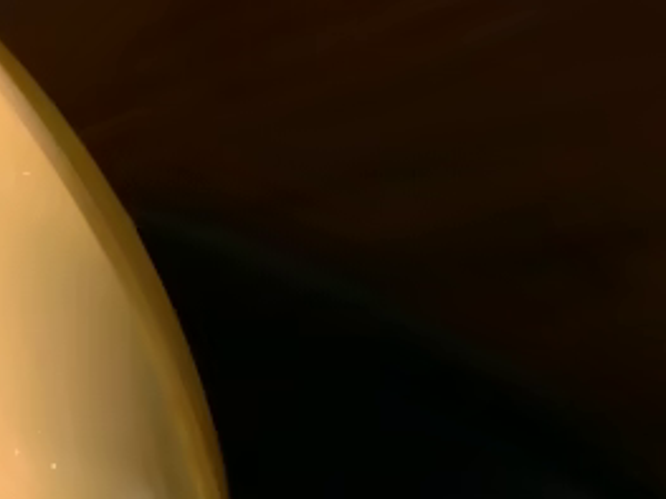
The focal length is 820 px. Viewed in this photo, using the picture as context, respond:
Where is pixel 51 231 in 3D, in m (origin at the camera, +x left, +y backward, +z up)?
(0.037, -0.105, 0.002)

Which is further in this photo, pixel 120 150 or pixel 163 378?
pixel 120 150

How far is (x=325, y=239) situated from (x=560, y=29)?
0.041 metres

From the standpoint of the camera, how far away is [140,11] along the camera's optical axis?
4.93 inches

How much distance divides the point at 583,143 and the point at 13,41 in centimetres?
8.8

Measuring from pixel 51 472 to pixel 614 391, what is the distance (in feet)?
0.249

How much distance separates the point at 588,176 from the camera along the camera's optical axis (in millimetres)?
112

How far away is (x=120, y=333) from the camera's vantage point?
0.346ft

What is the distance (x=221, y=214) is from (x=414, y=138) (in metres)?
0.030

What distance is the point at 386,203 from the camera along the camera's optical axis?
11.7 cm

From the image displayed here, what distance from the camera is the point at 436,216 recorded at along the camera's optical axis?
0.379 ft

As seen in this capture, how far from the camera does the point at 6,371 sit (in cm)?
10.9

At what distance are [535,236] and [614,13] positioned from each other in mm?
30

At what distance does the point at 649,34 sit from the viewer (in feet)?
0.363

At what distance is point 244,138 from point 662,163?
5.5cm

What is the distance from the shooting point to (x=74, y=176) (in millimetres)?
104

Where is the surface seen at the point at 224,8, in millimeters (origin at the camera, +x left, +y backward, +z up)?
(17, -122, 36)

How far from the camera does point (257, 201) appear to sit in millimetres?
121

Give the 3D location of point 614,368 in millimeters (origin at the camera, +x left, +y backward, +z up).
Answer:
(-35, -111, -15)
